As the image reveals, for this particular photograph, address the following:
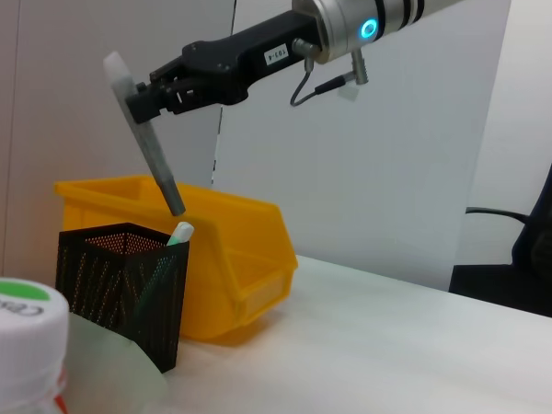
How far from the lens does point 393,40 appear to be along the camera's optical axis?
824mm

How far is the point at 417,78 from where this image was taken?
0.823m

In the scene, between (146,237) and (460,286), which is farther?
(460,286)

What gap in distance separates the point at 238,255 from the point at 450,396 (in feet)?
0.847

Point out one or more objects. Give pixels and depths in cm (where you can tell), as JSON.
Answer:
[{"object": "pen holder", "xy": [124, 283], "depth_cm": 39.7}, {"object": "art knife", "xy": [155, 157]}, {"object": "trash can", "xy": [226, 252]}]

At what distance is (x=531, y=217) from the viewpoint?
7.156 feet

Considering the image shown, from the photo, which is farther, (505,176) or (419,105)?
(505,176)

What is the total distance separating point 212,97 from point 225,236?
0.791 ft

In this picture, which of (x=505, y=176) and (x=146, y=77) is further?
(x=505, y=176)

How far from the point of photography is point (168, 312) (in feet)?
1.456

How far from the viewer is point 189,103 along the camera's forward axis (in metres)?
0.419

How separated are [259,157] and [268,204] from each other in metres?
0.299

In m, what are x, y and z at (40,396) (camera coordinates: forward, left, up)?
(0.118, 0.049, -0.040)

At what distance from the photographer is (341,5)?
16.17 inches

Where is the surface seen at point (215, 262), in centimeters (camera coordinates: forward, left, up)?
(49.1, 5.3, -4.9)

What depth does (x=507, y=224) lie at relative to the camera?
236.8 centimetres

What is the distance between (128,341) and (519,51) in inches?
94.41

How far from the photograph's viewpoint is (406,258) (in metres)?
0.862
